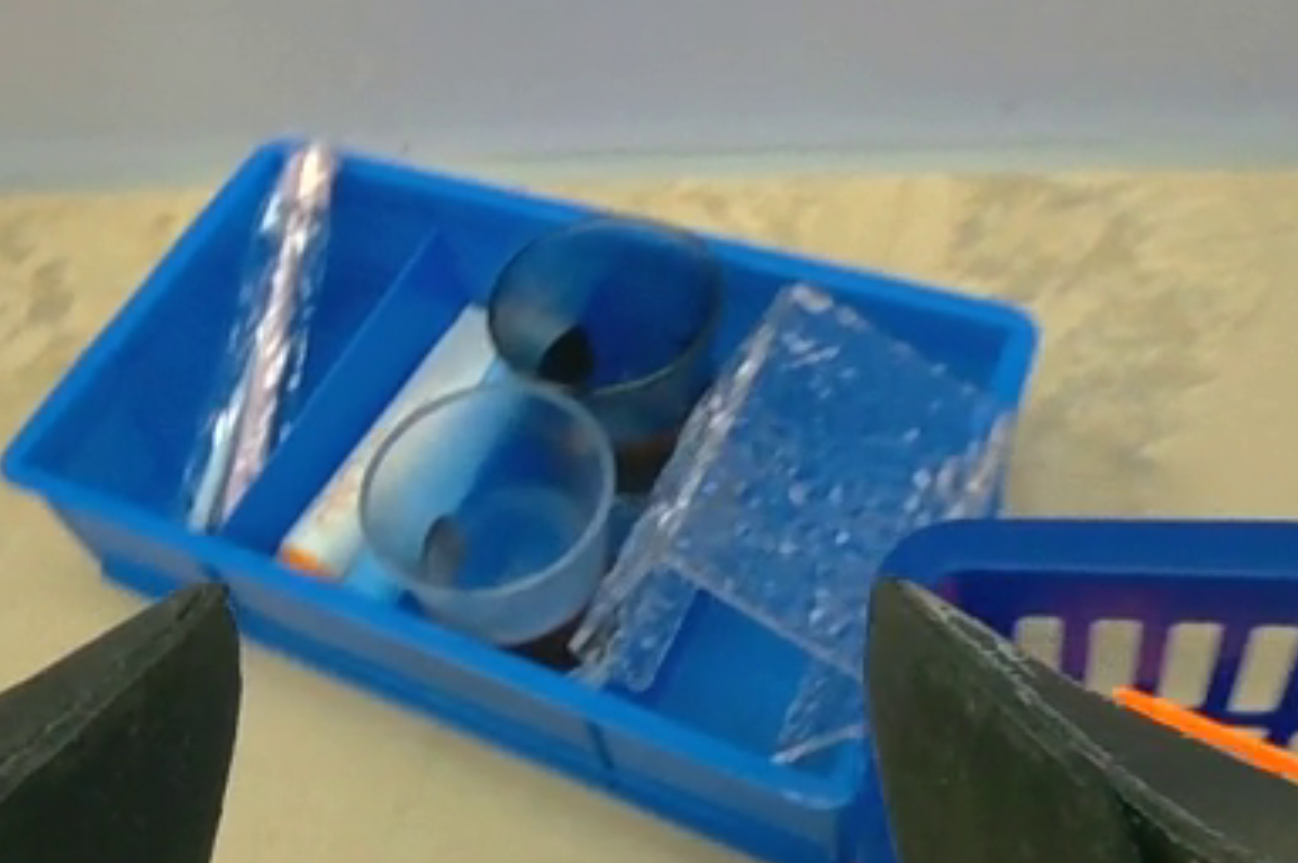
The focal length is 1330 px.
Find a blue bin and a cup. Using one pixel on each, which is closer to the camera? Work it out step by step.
Blue bin: at (423, 244), depth ≈ 58.4 cm
Cup: at (490, 487), depth ≈ 48.5 cm
Comparison: 48.5 < 58.4
Closer to the camera: cup
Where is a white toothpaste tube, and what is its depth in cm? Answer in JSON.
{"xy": [318, 544], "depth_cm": 52.1}
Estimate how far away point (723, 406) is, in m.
0.376
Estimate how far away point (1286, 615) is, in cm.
27.8
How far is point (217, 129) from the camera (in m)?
0.734
